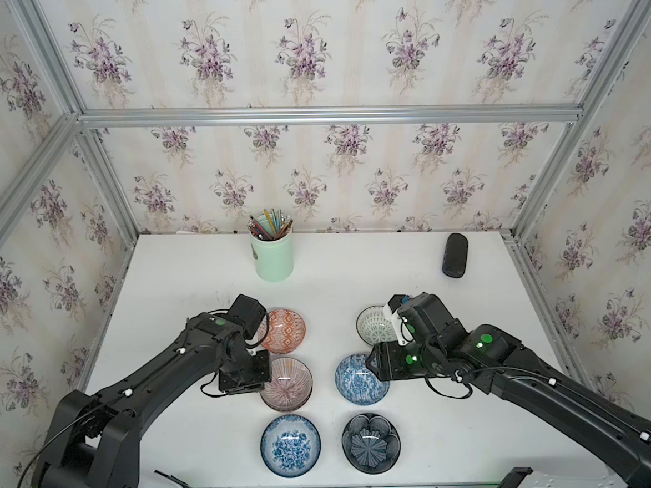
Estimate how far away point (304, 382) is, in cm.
88.0
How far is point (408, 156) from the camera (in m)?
1.089
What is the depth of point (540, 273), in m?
1.185
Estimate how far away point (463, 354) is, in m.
0.541
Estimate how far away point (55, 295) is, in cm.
91.2
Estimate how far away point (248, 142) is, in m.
1.056
